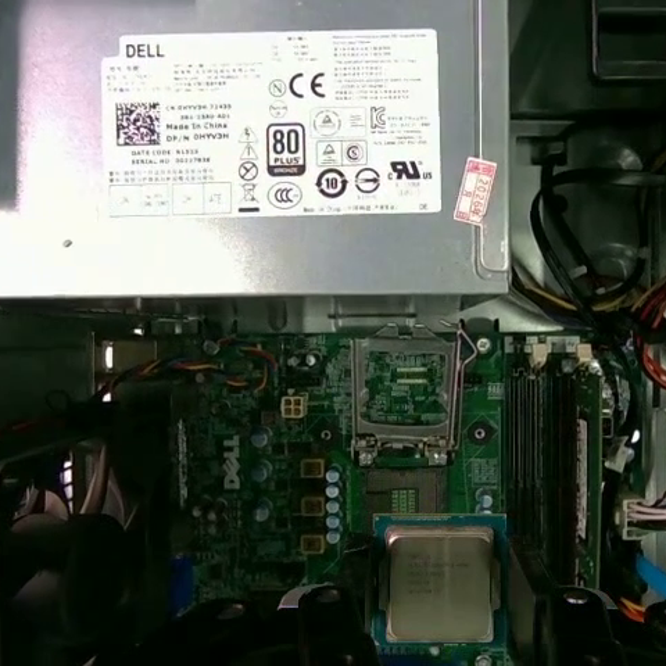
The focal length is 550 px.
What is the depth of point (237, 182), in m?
0.13
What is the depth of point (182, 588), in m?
0.26
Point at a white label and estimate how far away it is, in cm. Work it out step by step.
Location: (244, 140)
Edges: (102, 127), (438, 120)
Apparent size = √((438 − 102)² + (127 − 120)²) = 336 px
Physical size ≈ 7.7 cm
Depth = focal length × physical size / apparent size = 550 × 7.7 / 336 = 12.6 cm
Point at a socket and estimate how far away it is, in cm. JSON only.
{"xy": [407, 390], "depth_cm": 26.7}
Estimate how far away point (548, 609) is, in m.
0.10
